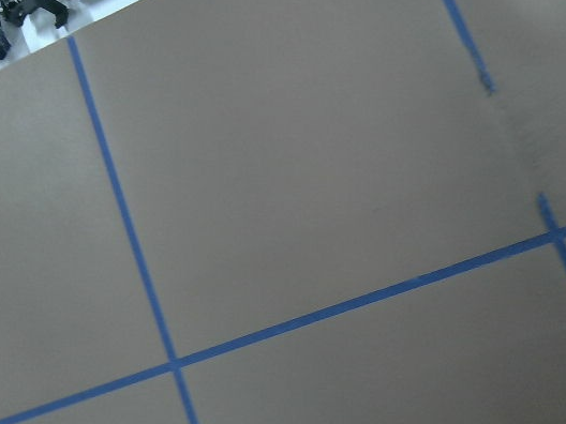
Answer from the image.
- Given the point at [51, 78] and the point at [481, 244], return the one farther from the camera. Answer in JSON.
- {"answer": "point at [51, 78]"}
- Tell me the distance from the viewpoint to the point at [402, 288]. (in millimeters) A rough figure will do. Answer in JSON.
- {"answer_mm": 491}
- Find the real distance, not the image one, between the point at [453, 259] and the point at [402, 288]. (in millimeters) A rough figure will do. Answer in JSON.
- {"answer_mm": 56}
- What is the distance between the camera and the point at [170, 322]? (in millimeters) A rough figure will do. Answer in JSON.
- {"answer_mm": 534}
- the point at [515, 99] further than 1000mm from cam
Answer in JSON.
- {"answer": false}
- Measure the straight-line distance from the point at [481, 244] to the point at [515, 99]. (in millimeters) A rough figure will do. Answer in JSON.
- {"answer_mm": 143}
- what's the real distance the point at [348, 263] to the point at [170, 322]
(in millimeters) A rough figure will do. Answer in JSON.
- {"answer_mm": 201}
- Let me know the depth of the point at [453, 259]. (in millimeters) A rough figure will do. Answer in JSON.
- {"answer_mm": 484}
